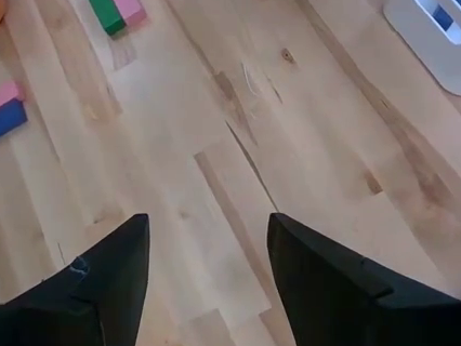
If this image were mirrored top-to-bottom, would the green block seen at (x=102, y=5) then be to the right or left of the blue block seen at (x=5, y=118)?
right
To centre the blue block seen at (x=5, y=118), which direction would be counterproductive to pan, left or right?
right
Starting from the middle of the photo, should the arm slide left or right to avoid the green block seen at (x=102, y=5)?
right
